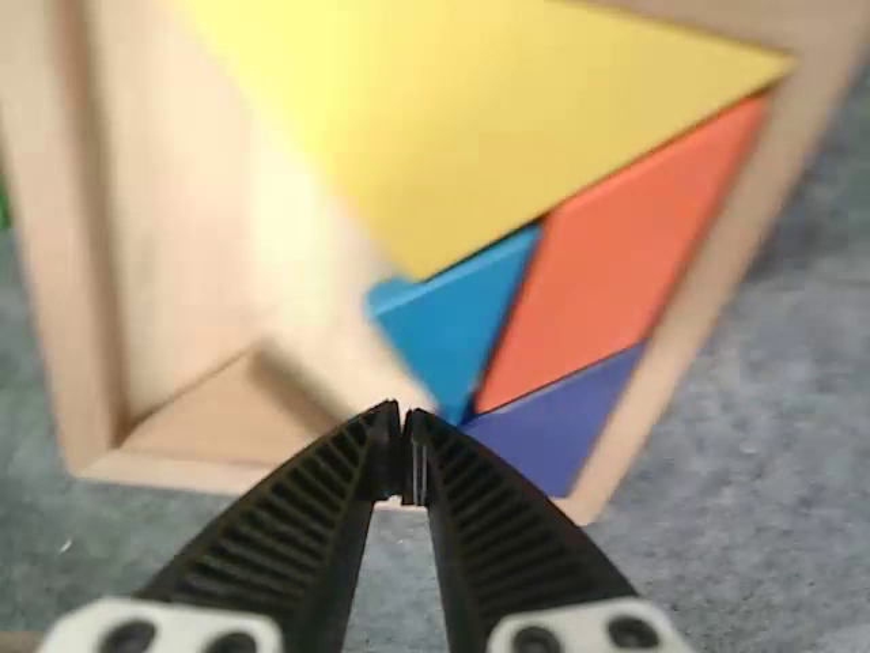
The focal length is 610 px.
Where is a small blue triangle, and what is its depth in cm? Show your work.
Location: (449, 320)
Opposite edges: (391, 280), (501, 326)
Apparent span = √((501 - 391)² + (326 - 280)²) = 119 px
Actual span ≈ 2.3 cm
Depth = focal length × actual span / apparent span = 610 × 2.3 / 119 = 11.8 cm
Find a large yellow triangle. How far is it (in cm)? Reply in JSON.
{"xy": [449, 123], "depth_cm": 9.4}
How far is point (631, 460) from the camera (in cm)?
15.4
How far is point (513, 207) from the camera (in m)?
0.10
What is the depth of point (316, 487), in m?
0.10
